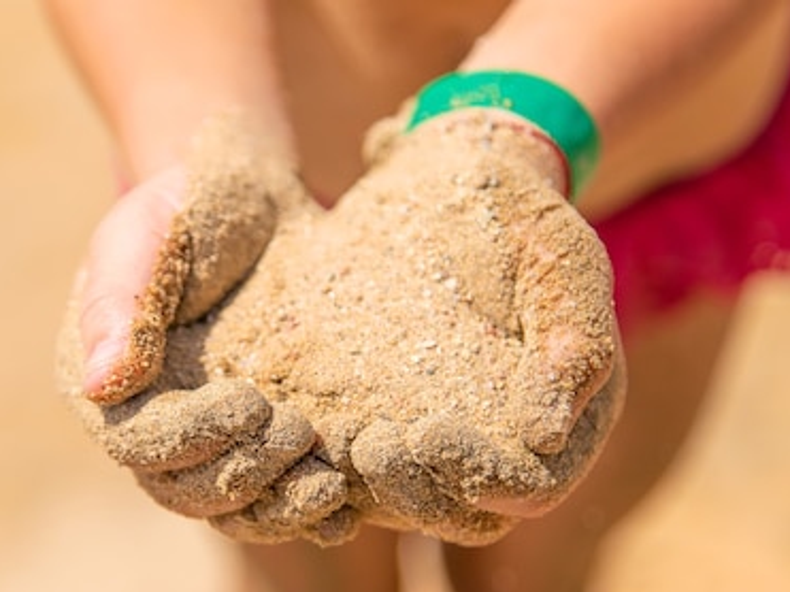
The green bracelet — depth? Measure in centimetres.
roughly 58.5 cm
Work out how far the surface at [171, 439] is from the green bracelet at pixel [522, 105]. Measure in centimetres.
roughly 14.2 cm
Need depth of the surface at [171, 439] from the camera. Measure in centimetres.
roughly 51.5 cm
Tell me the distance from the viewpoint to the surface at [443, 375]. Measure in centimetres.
roughly 52.6 cm
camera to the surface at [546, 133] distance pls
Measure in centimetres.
roughly 58.4 cm
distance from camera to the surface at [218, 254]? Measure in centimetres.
roughly 56.0 cm
